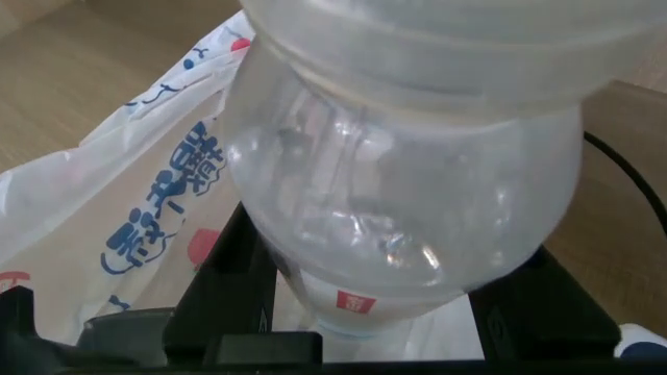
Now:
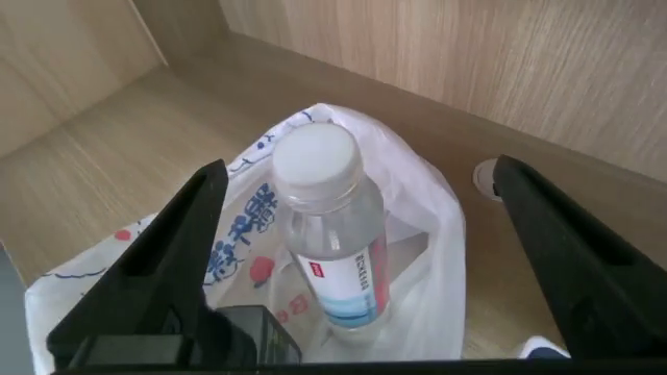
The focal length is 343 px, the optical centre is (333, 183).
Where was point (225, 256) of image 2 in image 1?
[144, 230]
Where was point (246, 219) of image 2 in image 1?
[173, 175]
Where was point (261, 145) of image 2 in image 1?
[189, 64]
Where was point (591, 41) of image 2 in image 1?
out of view
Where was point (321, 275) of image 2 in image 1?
moved
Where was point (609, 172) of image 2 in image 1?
[646, 102]
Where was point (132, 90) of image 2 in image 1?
[36, 29]
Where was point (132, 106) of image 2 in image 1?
[35, 49]
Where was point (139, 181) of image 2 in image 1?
[39, 140]
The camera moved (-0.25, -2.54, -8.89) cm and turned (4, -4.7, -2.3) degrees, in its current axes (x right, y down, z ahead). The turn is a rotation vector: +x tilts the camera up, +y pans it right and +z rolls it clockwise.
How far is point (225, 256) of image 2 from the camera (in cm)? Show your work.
In image 1: (144, 230)
Lens distortion: small
Corrected for the turn = (144, 230) rotated by (-4, 4.7, 2.3) degrees = (175, 245)
Disparity in x = 175 − 225 = -50 px
Pixels from centre = 175 − 333 = -158 px
Depth = (focal length × move right − pixels from centre × move ahead) ÷ disparity = (343 × (-0.25) − (-158) × (-8.89)) ÷ (-50) = (-85.75 − 1404.62) ÷ (-50) = -1490.37 ÷ (-50) = 29.8 cm
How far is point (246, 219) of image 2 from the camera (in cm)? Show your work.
In image 1: (173, 175)
Lens distortion: small
Corrected for the turn = (173, 175) rotated by (-4, 4.7, 2.3) degrees = (206, 193)
Disparity in x = 206 − 246 = -40 px
Pixels from centre = 206 − 333 = -127 px
Depth = (focal length × move right − pixels from centre × move ahead) ÷ disparity = (343 × (-0.25) − (-127) × (-8.89)) ÷ (-40) = (-85.75 − 1129.03) ÷ (-40) = -1214.78 ÷ (-40) = 30.4 cm
